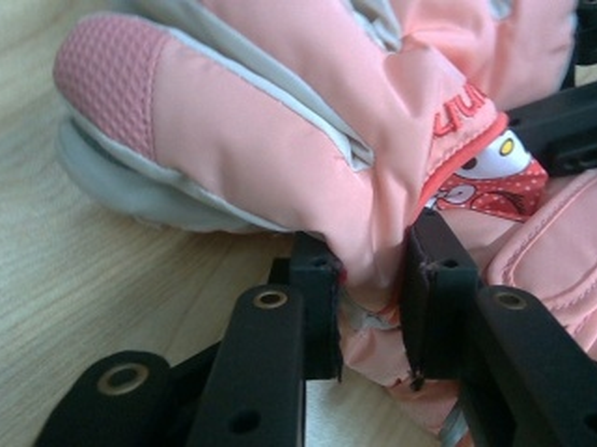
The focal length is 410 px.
I want the one farther from the camera, pixel (532, 53) or pixel (265, 127).
Answer: Pixel (532, 53)
What's the distance between pixel (180, 157) and pixel (478, 295)?
Answer: 5.7 cm
Depth of pixel (334, 224) from the viewer?
Answer: 7.8 cm
